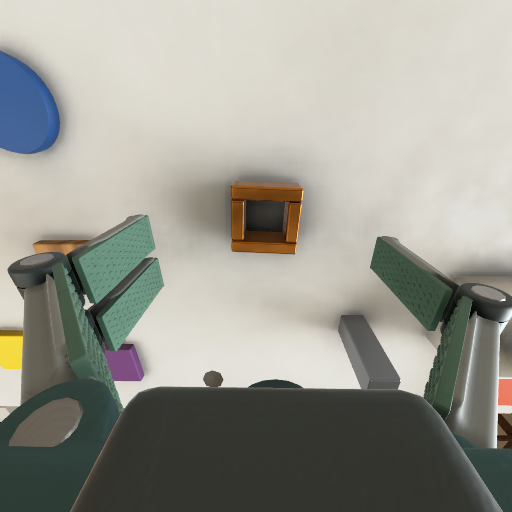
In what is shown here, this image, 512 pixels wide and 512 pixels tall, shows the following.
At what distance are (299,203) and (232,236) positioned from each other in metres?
0.06

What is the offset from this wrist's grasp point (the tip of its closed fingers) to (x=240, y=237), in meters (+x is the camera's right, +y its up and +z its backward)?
(-0.018, 0.012, -0.002)

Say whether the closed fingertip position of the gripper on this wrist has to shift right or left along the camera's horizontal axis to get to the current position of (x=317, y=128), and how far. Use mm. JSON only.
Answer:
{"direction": "right", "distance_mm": 39}

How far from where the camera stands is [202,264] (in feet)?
0.72

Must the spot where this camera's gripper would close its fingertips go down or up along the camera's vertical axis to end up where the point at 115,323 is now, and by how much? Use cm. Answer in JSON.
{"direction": "down", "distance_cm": 4.1}

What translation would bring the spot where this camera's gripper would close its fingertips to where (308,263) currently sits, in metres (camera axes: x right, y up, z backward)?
(0.043, -0.010, -0.040)

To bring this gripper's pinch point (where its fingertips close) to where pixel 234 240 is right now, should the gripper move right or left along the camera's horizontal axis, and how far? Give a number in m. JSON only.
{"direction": "left", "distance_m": 0.023}

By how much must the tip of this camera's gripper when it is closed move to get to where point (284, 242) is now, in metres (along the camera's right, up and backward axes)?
(0.016, 0.008, -0.005)

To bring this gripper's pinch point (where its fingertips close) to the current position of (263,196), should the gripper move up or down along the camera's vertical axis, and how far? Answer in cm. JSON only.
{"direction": "up", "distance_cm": 4.0}

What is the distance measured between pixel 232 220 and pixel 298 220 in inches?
1.93

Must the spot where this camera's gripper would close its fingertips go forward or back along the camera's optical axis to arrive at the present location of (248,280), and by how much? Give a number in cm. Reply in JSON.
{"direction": "forward", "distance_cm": 5.0}

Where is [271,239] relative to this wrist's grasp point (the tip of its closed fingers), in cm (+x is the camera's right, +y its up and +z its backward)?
(0.6, 1.1, -0.9)

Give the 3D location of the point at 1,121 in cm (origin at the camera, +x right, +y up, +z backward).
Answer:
(-17.7, 9.4, -16.0)

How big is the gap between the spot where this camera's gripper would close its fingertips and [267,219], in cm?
3.7

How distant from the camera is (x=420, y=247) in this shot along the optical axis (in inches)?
8.12

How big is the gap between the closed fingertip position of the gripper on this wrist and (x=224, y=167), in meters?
0.07

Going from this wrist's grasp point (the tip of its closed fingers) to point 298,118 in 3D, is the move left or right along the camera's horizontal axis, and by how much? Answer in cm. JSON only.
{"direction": "right", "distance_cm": 2.4}

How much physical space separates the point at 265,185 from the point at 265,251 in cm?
5.0

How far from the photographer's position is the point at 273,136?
17.0cm

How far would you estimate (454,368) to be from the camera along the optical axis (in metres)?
0.07
